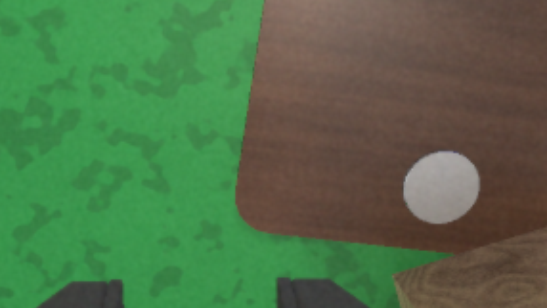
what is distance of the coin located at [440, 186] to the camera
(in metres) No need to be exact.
About 0.22 metres.
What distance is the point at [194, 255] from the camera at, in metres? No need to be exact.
About 0.22 metres from the camera.
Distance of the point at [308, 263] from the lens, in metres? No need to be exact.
Maybe 0.23 metres.
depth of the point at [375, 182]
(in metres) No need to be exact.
Estimated at 0.22 metres.
